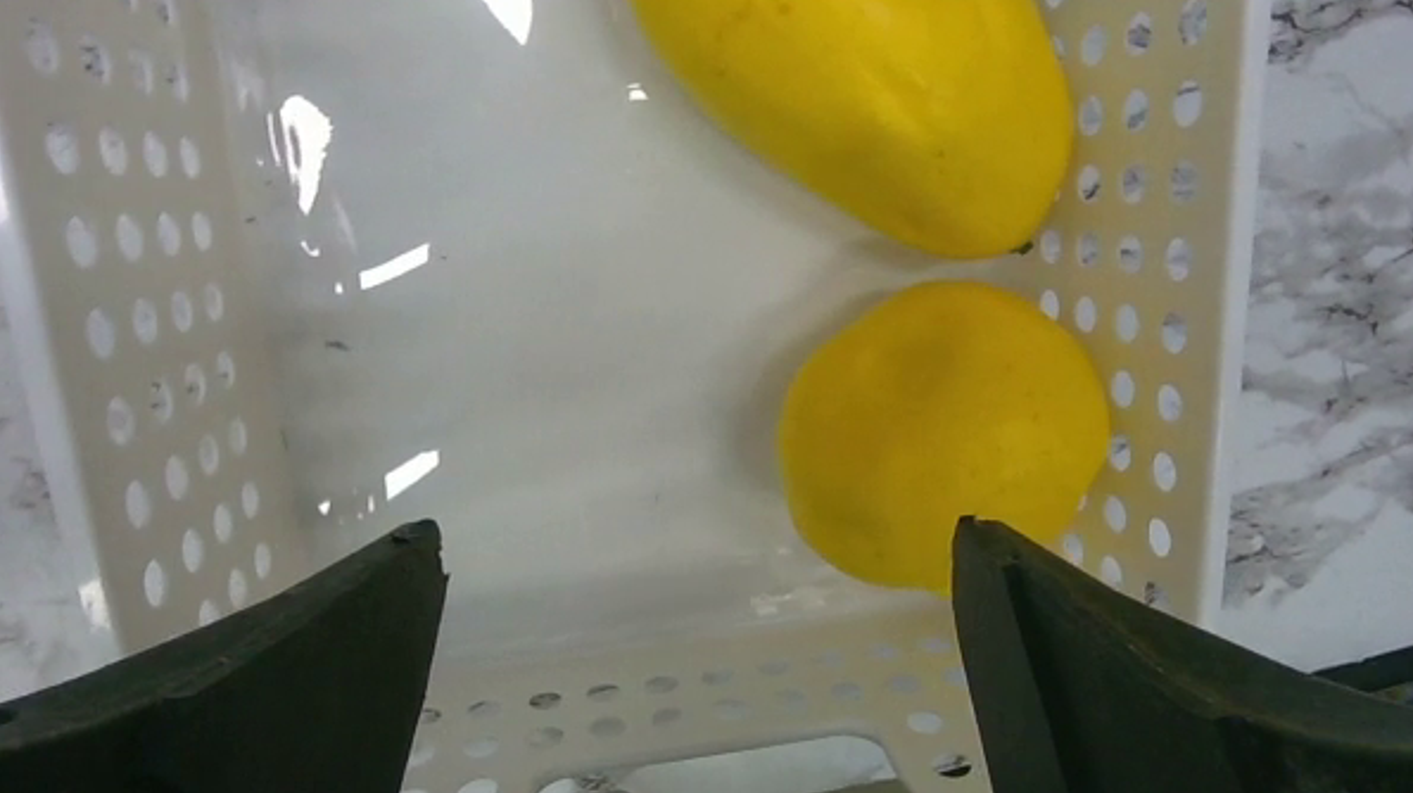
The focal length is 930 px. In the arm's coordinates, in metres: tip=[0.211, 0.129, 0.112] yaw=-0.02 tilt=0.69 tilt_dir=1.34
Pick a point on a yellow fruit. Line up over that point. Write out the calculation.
Yellow fruit: at (955, 407)
Going straight down, the gripper lands at: (657, 430)
Offset right in the image ≈ 0.061 m
Offset up in the image ≈ 0.013 m
Image right, in the arm's axes = (cos(yaw), sin(yaw)) = (cos(-0.02), sin(-0.02)) = (1.000, -0.020)
Image up, in the arm's axes = (-sin(yaw), cos(yaw)) = (0.020, 1.000)
Move = offset right * image right + offset up * image up = 0.061 * (1.000, -0.020) + 0.013 * (0.020, 1.000) = (0.061, 0.012) m
Target = tip + move = (0.211, 0.129) + (0.061, 0.012) = (0.272, 0.141) m
Distance to move = sqrt(0.061^2 + 0.012^2) = 0.062 m
Lined up to begin with (within 0.02 m)? 0.062 >= 0.02, so no
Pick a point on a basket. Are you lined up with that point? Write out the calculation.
Basket: at (376, 240)
Going straight down, the gripper lands at: (657, 430)
Offset right in the image ≈ -0.065 m
Offset up in the image ≈ 0.051 m
Image right, in the arm's axes = (cos(yaw), sin(yaw)) = (cos(-0.02), sin(-0.02)) = (1.000, -0.020)
Image up, in the arm's axes = (-sin(yaw), cos(yaw)) = (0.020, 1.000)
Move = offset right * image right + offset up * image up = -0.065 * (1.000, -0.020) + 0.051 * (0.020, 1.000) = (-0.064, 0.052) m
Target = tip + move = (0.211, 0.129) + (-0.064, 0.052) = (0.147, 0.181) m
Distance to move = sqrt((-0.064)^2 + 0.052^2) = 0.082 m
Lined up (within 0.02 m)? 0.082 >= 0.02, so no
